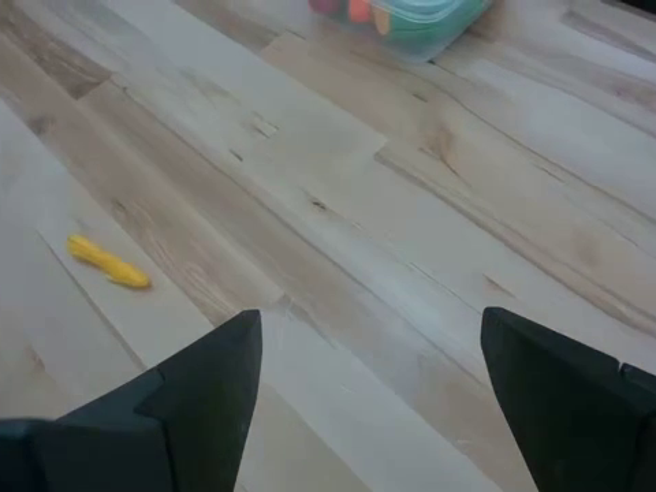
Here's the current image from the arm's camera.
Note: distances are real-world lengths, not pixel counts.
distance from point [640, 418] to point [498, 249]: 22.4 centimetres
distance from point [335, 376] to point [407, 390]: 4.0 centimetres
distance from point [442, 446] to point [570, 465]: 16.6 centimetres
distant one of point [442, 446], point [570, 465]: point [442, 446]
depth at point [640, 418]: 5.8 centimetres
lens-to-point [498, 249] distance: 27.2 centimetres
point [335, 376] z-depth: 24.7 centimetres
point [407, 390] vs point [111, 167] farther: point [111, 167]
